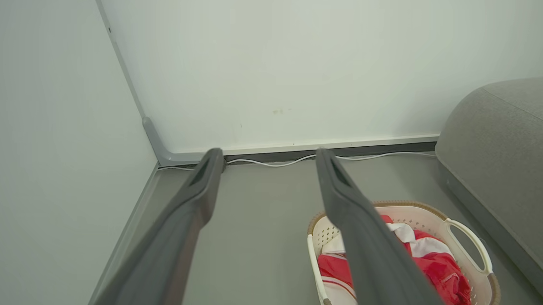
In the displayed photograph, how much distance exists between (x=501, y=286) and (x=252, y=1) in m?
0.788

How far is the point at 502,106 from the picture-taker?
1.540 feet

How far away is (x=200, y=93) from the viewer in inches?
25.28

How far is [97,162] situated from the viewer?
45.7 centimetres

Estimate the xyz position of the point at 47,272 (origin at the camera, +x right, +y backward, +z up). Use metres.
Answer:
(-0.339, -0.327, -0.183)

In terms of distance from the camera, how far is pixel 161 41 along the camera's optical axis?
21.70 inches

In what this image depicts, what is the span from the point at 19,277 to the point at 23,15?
14.85 inches

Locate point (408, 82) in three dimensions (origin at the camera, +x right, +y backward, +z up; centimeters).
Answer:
(39.3, -67.1, 20.1)

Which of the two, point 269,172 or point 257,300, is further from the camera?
point 269,172

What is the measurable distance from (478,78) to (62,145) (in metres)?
1.025

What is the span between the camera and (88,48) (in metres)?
0.444

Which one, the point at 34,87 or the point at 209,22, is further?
the point at 209,22

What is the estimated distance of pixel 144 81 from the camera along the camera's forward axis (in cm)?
60.6

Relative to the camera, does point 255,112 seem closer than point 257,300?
No

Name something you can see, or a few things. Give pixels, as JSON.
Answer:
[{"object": "basket", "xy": [475, 239]}]

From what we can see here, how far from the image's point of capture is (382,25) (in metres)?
0.573

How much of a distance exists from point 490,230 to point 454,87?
0.408 meters

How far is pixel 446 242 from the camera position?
1.431ft
